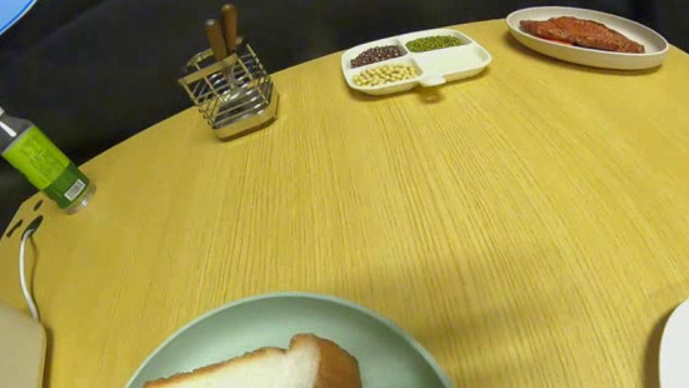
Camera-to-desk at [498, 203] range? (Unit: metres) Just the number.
0.258

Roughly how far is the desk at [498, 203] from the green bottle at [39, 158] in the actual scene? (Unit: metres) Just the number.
0.531

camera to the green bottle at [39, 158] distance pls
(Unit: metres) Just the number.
0.436

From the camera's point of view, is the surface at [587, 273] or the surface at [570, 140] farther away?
surface at [570, 140]

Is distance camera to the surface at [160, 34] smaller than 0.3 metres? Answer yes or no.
No

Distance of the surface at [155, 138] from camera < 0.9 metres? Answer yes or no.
Yes

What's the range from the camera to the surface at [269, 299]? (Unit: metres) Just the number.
0.211

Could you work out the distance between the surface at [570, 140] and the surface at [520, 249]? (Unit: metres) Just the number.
0.130

